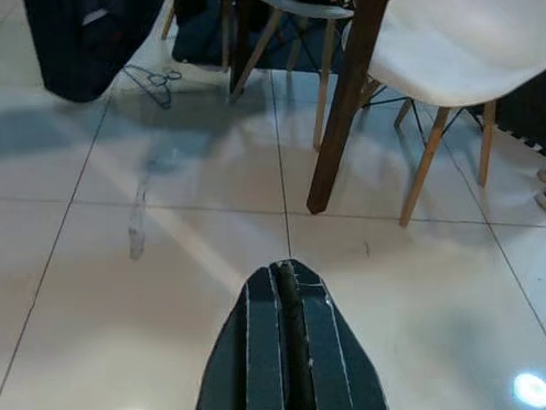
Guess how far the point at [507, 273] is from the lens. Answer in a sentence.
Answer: Measured from the camera, the point at [507, 273] is 43.6in away.
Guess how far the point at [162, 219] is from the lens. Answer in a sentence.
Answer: Measured from the camera, the point at [162, 219] is 43.4in away.
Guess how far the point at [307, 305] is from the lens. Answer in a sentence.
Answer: Measured from the camera, the point at [307, 305] is 3.3in away.
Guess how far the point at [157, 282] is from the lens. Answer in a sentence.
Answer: Measured from the camera, the point at [157, 282] is 38.3in away.
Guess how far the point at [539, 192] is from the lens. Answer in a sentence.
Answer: Measured from the camera, the point at [539, 192] is 52.5in away.
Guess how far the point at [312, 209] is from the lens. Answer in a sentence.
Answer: Measured from the camera, the point at [312, 209] is 46.2in away.
